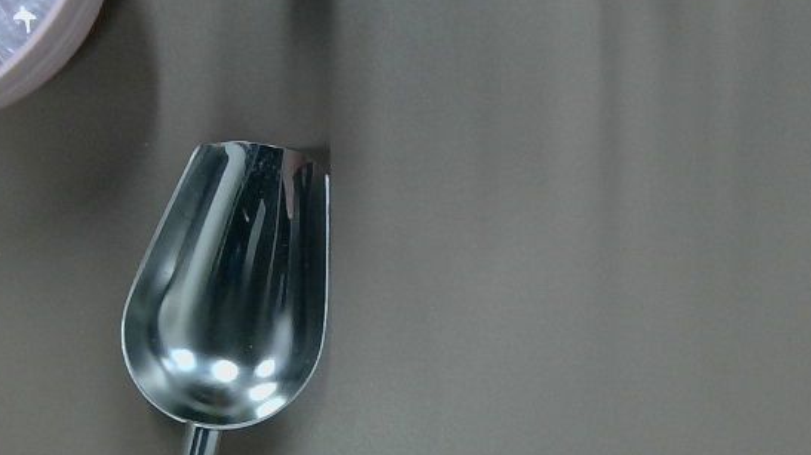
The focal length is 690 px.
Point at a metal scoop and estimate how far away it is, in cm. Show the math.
Position in the image: (229, 309)
Endpoints: (130, 377), (300, 391)
Size in the image = sqrt((300 - 130)^2 + (391 - 377)^2) = 171 px
Actual size: about 8.2 cm
Distance = focal length * actual size / size in the image = 690 * 8.2 / 171 = 33.1 cm
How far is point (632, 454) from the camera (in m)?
0.372
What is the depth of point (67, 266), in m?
0.367
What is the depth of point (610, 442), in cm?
37.2
